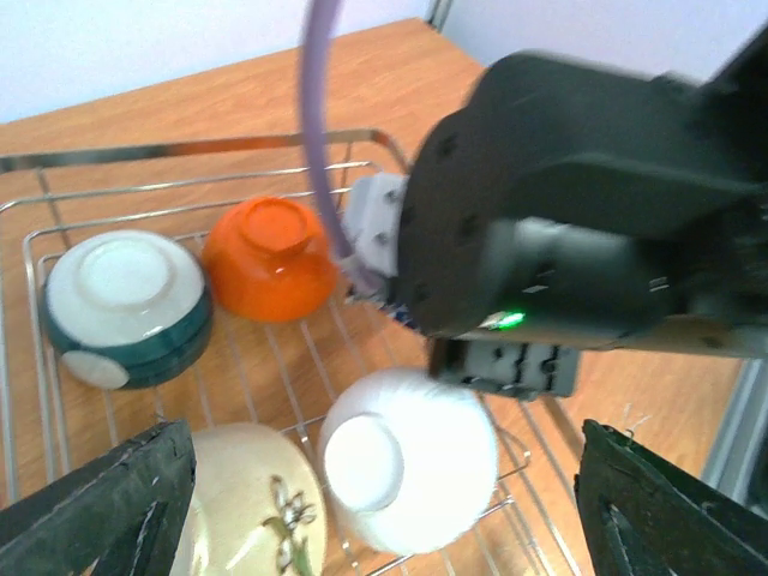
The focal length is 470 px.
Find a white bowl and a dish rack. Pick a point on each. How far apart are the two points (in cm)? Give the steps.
White bowl: pixel (409, 455), depth ≈ 25.7 cm
Dish rack: pixel (279, 375), depth ≈ 38.8 cm
Difference in the image plane ≈ 10.2 cm
Depth difference = 38.8 - 25.7 = 13.1 cm
Distance = √(difference in the image plane² + depth difference²) = √(10.2² + 13.1²) = 16.6 cm
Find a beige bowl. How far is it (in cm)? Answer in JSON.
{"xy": [257, 495], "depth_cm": 22.8}
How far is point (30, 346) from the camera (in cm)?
34.7
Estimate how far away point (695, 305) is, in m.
0.116
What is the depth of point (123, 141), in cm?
47.8
